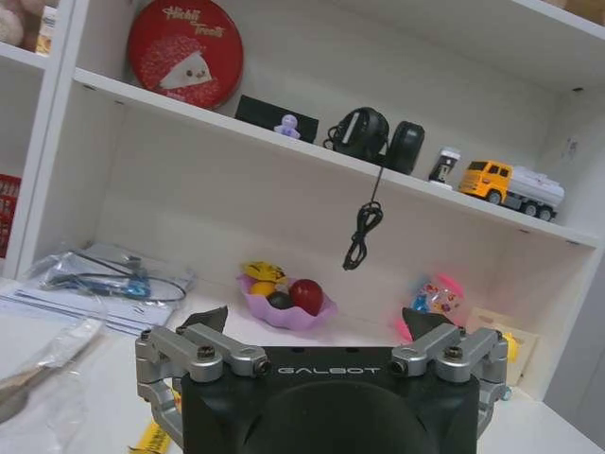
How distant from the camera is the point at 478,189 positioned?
2.388ft

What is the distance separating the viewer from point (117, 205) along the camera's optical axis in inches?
32.23

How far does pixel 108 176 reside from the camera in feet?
2.619

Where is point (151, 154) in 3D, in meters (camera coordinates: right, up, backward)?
(-0.323, 0.165, -0.809)

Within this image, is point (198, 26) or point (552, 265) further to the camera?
point (552, 265)

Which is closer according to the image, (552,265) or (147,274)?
(147,274)

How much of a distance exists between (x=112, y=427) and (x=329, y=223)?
0.621 metres

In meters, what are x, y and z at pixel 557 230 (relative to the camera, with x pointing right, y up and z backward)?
(0.488, -0.001, -0.693)

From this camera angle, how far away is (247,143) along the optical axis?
0.799 metres

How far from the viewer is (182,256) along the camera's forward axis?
85.4 centimetres

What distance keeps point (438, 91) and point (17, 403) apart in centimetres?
92.4

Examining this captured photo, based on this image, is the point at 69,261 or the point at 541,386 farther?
the point at 541,386

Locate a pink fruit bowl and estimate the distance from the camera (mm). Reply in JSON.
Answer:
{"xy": [289, 301], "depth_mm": 733}

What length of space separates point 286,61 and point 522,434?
0.831 metres

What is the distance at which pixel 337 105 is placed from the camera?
0.841 m

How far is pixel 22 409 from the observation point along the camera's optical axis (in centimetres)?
34.2

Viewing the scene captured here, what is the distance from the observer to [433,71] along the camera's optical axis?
85.2 cm

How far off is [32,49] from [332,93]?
57.6 centimetres
